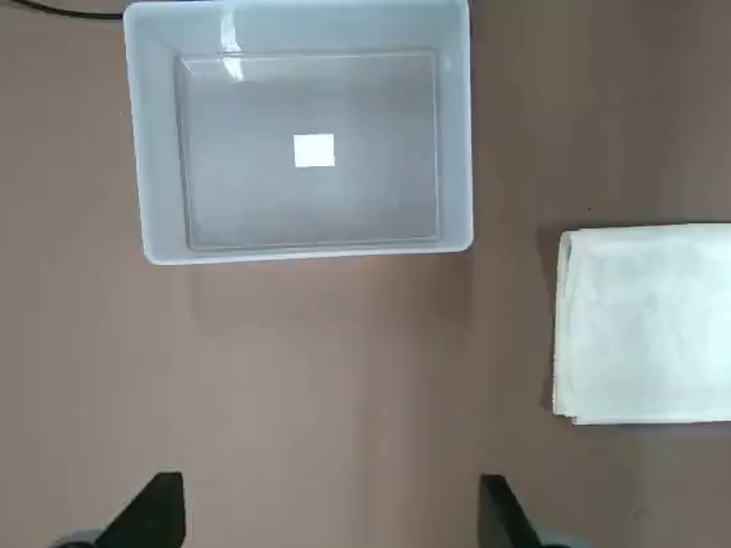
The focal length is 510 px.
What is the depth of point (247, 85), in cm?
57.0
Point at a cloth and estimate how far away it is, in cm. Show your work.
Location: (666, 308)
Opposite edges: (664, 226), (664, 421)
Apparent size = 421 - 226 = 195 px
Real size ≈ 23.7 cm
Distance = focal length × real size / apparent size = 510 × 23.7 / 195 = 62.0 cm
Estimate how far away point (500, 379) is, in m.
0.618
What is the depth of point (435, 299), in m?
0.604
